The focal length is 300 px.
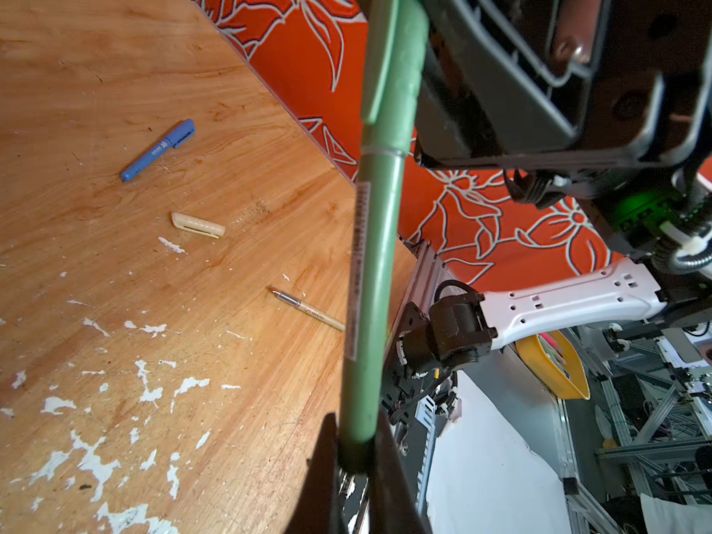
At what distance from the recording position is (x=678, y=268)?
0.201 m

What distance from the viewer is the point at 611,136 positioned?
0.086m

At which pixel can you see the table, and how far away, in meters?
[36, 115], 0.299 meters

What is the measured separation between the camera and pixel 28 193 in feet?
0.876

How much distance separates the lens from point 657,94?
81 mm

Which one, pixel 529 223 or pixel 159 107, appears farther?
pixel 529 223

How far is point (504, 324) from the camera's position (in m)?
0.380

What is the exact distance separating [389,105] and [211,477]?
0.315 m

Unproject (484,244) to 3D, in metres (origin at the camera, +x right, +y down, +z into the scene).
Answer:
(0.295, -0.050, 0.687)

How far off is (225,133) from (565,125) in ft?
1.595

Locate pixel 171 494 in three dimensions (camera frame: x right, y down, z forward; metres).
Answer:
(-0.148, 0.170, 0.244)

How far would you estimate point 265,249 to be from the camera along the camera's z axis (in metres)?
0.411

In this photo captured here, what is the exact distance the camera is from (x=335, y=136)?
0.683 metres

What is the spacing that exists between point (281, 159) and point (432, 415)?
0.469 metres

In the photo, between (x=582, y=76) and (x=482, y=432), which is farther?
(x=482, y=432)

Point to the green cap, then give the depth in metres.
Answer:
[396,69], 0.065 metres

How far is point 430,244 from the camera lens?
2.417 feet

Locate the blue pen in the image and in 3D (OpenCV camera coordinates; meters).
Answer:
(158, 148), at (-0.243, -0.136, 0.363)

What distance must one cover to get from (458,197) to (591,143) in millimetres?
595

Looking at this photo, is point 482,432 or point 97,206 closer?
point 97,206
